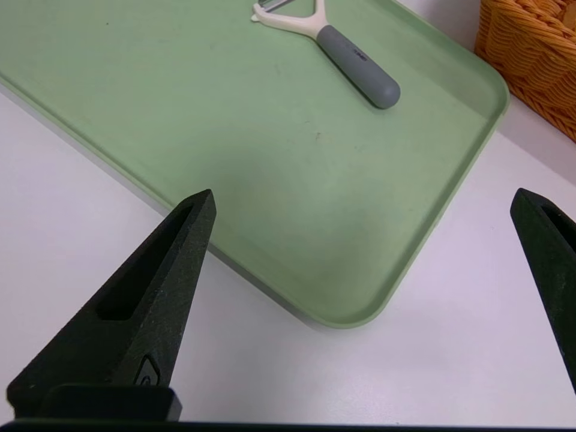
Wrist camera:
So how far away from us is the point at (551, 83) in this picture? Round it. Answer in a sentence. It's 11 inches away.
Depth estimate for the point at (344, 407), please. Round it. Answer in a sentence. The depth is 9 inches.
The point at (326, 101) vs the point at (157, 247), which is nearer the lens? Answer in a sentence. The nearer one is the point at (157, 247).
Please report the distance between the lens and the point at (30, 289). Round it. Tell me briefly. Roughly 10 inches.
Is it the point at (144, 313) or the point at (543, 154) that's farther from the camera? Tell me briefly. Farther: the point at (543, 154)
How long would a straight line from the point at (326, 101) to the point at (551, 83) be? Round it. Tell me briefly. Best guess: 7 inches.
